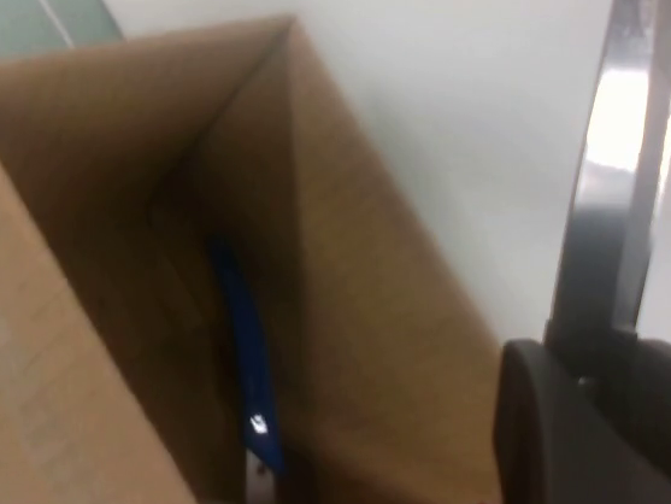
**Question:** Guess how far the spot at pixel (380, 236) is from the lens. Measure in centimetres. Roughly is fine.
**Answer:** 24 centimetres.

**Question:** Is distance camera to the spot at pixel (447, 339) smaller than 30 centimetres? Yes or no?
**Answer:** Yes.

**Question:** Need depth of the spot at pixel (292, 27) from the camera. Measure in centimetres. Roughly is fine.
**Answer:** 24 centimetres.

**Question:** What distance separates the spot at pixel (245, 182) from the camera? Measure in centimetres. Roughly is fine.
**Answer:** 28 centimetres.

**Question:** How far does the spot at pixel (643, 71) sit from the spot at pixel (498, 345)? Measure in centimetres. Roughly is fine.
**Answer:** 13 centimetres.

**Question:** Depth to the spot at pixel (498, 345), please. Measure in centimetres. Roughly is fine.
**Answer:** 23 centimetres.

